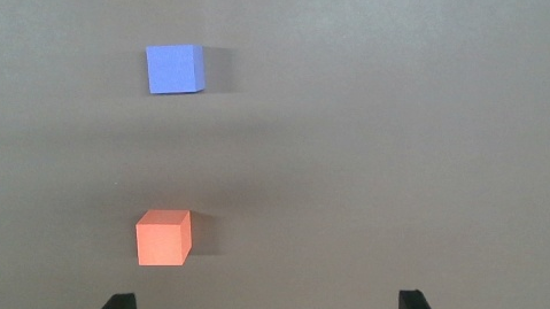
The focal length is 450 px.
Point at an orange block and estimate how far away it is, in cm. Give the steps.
Pixel: (163, 238)
Endpoints: (137, 238), (192, 238)
Apparent size = 192 − 137 = 55 px
Physical size ≈ 7.8 cm
Depth = focal length × physical size / apparent size = 450 × 7.8 / 55 = 63.8 cm
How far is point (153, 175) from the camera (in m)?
0.659
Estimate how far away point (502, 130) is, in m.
0.642
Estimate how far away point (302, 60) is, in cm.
62.5
